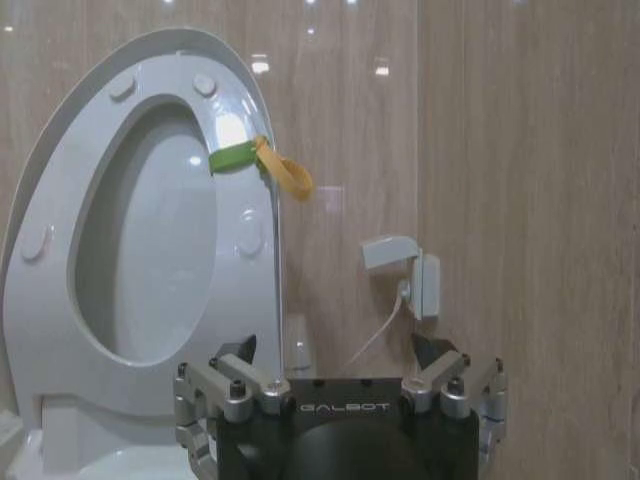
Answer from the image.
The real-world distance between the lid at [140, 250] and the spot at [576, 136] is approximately 0.573 m.
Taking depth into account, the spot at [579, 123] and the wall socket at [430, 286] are 0.366 m apart.
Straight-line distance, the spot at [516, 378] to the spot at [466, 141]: 0.295 m.
